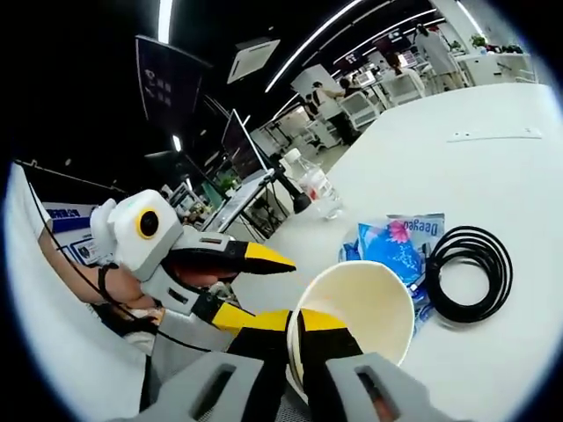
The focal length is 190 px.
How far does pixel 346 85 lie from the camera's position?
232.5 cm

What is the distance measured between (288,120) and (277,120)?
0.312 metres

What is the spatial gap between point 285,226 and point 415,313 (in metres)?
0.458

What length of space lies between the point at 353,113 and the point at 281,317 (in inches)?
124.11

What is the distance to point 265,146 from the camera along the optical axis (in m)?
5.042

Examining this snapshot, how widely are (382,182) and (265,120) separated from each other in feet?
18.032

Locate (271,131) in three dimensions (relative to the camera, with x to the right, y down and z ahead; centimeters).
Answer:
(-55.7, -256.5, 488.0)

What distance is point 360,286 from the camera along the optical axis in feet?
0.342

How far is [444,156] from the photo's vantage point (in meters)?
0.284

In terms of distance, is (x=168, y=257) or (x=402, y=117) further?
(x=402, y=117)

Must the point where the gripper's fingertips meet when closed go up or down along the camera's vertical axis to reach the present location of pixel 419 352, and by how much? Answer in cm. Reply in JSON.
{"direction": "down", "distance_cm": 7.8}

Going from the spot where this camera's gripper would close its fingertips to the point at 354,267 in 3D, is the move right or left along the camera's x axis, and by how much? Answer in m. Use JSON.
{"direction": "right", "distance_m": 0.023}

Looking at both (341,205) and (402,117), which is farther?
(402,117)

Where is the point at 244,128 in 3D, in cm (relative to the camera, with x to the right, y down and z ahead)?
(-14.3, -28.2, 50.7)

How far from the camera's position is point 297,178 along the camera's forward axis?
1.259 ft

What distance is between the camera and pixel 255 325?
79 mm

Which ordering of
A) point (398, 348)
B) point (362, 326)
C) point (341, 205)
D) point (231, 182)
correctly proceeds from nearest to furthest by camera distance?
1. point (398, 348)
2. point (362, 326)
3. point (341, 205)
4. point (231, 182)

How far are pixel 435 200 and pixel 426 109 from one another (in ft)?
1.924

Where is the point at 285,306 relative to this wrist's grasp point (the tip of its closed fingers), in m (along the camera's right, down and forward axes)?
(-0.021, 0.099, 0.181)

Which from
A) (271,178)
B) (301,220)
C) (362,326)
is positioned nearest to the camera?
(362,326)

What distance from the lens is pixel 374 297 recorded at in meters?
0.105

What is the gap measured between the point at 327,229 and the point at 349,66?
3.778m

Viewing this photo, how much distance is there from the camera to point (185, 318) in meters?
0.113

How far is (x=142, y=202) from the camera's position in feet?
0.394

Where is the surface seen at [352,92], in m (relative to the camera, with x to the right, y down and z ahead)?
(0.974, -2.030, 2.314)

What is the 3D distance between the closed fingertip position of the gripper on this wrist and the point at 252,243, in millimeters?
77

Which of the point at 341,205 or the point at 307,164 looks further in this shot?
the point at 341,205
